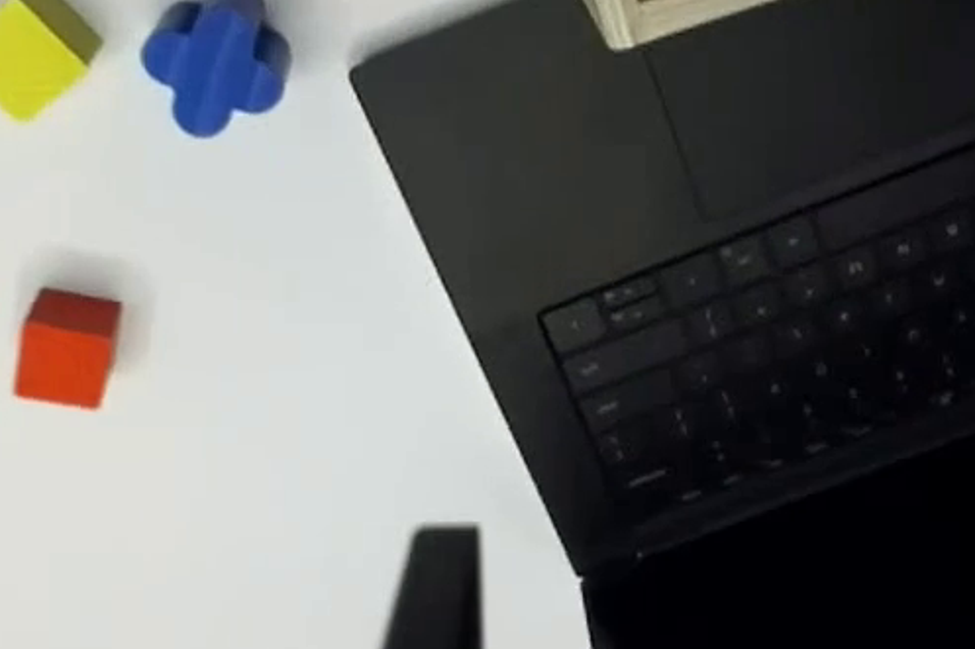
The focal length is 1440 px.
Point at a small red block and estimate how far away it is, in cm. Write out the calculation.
Location: (67, 348)
Endpoints: (59, 405), (77, 291)
Apparent span = sqrt((77 - 59)^2 + (405 - 291)^2) = 115 px
Physical span: about 4.1 cm
Depth = focal length * physical span / apparent span = 1440 * 4.1 / 115 = 51.3 cm
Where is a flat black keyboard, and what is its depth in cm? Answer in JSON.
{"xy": [926, 283], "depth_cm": 54.7}
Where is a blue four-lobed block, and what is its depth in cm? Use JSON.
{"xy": [216, 59], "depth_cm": 43.3}
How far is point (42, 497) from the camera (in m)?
0.553
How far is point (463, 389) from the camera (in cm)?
55.0
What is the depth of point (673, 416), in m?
0.560
